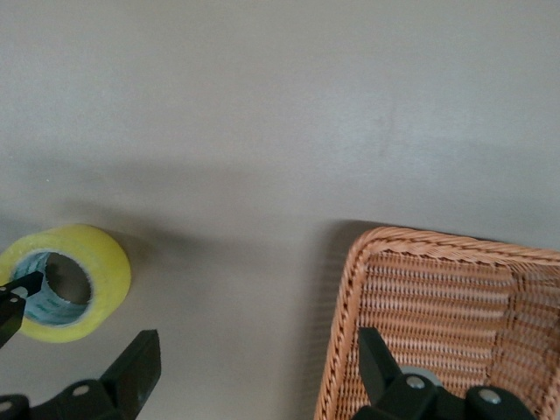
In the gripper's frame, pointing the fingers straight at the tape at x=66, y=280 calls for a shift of 20.6 centimeters left and 3.0 centimeters down.
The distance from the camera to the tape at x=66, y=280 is 33.9 centimeters.
